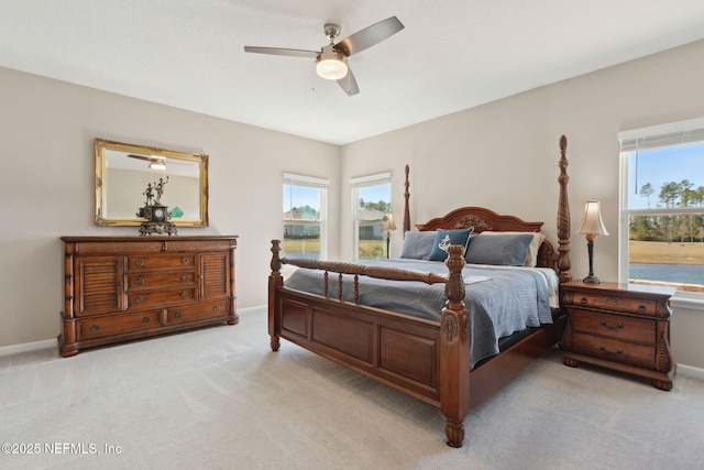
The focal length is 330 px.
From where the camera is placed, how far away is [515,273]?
275cm

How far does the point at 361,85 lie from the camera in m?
3.50

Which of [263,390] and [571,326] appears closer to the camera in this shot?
[263,390]

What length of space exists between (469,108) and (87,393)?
467cm

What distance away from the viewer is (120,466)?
5.39ft

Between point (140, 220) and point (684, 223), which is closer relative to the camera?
point (684, 223)

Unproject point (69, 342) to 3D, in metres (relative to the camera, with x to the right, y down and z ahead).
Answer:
(-2.62, 1.00, 3.08)

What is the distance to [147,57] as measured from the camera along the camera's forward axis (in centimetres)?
295

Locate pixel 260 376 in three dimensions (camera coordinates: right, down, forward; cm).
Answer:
(-73, 113, 264)

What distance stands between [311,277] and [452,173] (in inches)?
98.2

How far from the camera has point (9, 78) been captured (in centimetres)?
316

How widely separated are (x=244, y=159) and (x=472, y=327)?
3992mm

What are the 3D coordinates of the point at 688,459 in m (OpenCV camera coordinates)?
(1.71, 1.14, 1.69)

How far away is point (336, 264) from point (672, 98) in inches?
125

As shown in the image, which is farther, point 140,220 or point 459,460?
point 140,220

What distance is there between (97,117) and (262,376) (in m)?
3.32

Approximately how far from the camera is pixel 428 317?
1980 millimetres

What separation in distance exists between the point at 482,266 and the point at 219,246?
3022 millimetres

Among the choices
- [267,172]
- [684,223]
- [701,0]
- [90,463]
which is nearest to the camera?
[90,463]

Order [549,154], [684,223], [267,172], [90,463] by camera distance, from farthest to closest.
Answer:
[267,172], [549,154], [684,223], [90,463]

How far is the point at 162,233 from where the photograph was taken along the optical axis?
153 inches

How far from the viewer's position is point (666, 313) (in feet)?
7.91

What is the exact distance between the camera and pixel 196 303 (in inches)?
153
